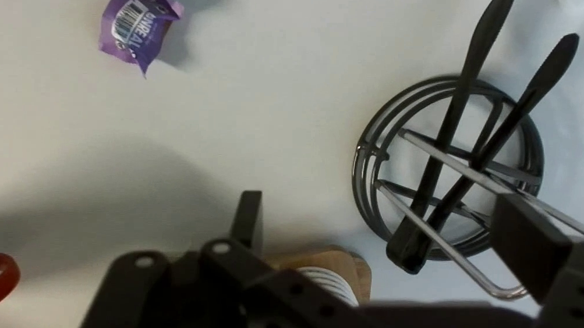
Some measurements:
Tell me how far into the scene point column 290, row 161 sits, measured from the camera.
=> 36.1 cm
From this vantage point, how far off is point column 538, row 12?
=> 35.3 cm
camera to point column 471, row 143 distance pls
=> 37.9 cm
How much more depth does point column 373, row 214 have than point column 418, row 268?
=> 6.6 cm
